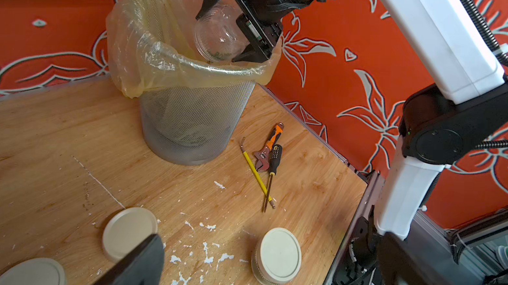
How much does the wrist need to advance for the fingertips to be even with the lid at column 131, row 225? 203 mm.
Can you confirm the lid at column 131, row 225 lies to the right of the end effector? No
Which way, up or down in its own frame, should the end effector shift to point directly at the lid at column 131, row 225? Down.
